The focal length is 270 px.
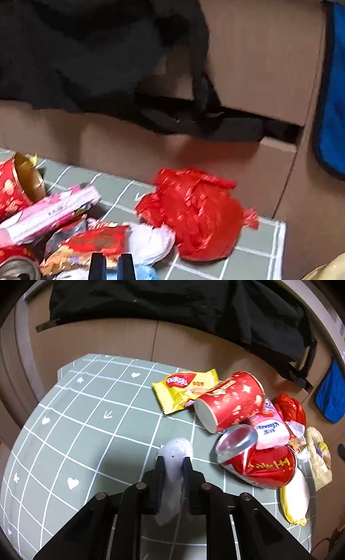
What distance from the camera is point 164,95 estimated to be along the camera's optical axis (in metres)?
0.293

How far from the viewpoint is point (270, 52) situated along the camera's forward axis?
0.242 m

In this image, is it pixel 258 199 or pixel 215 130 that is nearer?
pixel 215 130

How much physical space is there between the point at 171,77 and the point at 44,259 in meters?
0.218

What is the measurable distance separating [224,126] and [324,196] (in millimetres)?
144

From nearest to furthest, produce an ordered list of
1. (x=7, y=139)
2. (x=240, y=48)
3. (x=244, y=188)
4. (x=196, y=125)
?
1. (x=240, y=48)
2. (x=196, y=125)
3. (x=244, y=188)
4. (x=7, y=139)

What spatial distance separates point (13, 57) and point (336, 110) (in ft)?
1.166

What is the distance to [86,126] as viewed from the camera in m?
0.345

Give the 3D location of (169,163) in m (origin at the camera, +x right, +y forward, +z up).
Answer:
(-0.004, 0.331, -0.028)

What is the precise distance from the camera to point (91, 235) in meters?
0.223

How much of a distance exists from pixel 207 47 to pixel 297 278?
0.328 m

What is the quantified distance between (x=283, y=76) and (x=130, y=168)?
0.721 feet

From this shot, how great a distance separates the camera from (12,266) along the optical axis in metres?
0.175

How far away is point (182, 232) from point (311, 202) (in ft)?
0.540

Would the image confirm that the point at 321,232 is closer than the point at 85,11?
No

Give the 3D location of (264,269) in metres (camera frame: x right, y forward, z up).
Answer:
(0.100, 0.246, -0.124)

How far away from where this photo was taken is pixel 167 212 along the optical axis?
0.845ft

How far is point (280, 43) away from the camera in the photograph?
0.769 feet

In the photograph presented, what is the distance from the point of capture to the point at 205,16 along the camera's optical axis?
24.5 cm

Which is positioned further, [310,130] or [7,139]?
[7,139]

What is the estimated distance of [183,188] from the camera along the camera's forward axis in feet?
0.835

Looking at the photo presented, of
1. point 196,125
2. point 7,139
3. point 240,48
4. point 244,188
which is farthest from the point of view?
point 7,139

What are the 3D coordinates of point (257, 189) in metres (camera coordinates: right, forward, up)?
(0.100, 0.307, -0.054)
